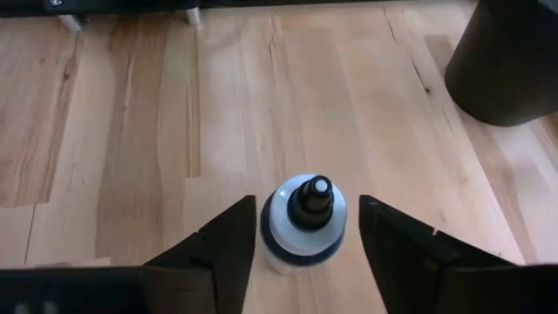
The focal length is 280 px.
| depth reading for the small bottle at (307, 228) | 3.6 in |
